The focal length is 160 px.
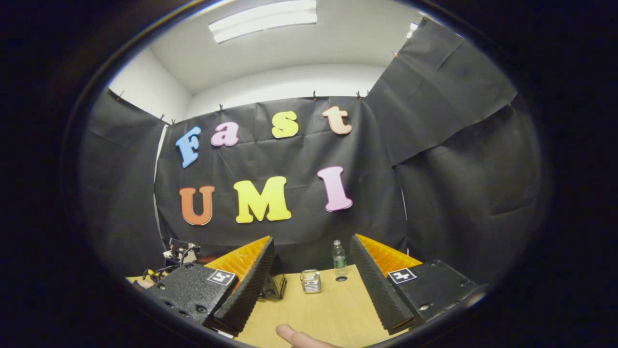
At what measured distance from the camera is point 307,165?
102.0 cm

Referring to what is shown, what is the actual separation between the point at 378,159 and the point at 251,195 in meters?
0.919

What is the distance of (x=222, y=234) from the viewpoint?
2.650ft

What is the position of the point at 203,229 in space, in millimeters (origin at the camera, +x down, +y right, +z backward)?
(384, -694, -776)

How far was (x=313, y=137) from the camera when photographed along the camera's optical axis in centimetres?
108.7

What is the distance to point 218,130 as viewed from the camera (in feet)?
3.315

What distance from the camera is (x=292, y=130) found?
1.098 meters

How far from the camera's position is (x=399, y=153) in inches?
34.62

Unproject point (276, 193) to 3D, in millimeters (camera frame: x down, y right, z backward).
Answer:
(114, -211, -954)

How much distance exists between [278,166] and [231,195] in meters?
0.387

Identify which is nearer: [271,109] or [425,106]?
[425,106]

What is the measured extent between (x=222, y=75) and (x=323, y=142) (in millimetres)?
1903

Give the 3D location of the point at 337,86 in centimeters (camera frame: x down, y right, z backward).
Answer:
(-108.9, 28.9, -135.7)

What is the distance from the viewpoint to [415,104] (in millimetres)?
630

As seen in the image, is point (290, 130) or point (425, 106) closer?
point (425, 106)

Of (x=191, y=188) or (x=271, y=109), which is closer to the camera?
(x=191, y=188)

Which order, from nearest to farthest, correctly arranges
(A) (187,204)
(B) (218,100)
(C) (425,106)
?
1. (C) (425,106)
2. (A) (187,204)
3. (B) (218,100)

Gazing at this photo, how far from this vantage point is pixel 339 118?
1.146 m

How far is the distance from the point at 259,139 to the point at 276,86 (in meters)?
0.809

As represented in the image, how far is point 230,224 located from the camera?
2.772ft

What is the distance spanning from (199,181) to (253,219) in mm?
494

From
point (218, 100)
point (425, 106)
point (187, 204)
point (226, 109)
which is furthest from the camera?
point (218, 100)

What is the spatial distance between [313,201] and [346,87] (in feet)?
4.439
